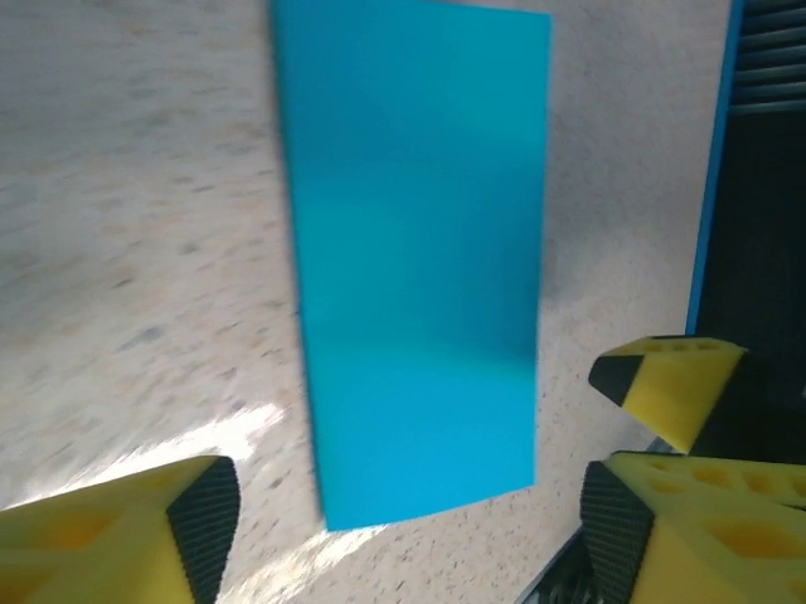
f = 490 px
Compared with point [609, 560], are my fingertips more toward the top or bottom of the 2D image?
top

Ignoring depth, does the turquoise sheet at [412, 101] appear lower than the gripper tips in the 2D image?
nope

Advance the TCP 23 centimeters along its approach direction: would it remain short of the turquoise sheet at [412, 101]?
nope

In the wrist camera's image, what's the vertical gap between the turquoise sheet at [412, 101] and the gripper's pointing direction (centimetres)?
5.7 centimeters up

